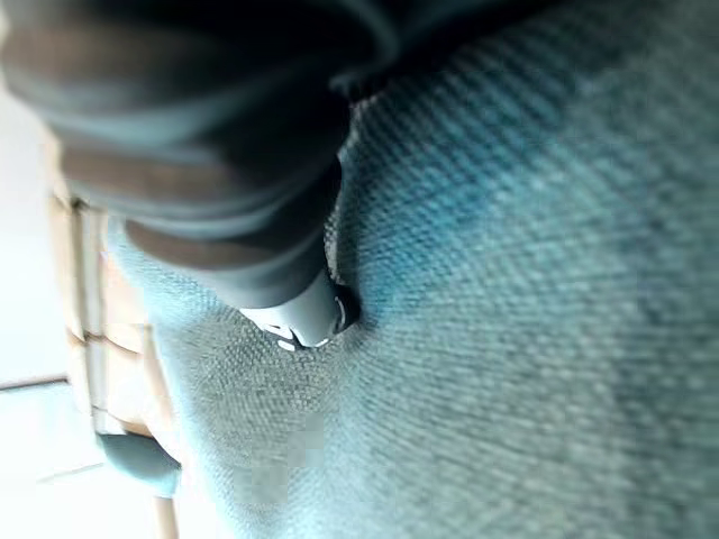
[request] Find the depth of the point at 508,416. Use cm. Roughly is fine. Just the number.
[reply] 7
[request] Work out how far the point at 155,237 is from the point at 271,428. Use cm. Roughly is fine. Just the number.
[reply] 8
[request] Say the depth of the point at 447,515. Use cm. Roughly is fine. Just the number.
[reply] 8
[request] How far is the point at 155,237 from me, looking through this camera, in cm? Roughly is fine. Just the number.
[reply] 7
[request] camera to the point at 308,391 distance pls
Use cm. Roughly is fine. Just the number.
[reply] 12
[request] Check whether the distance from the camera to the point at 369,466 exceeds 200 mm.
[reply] No.
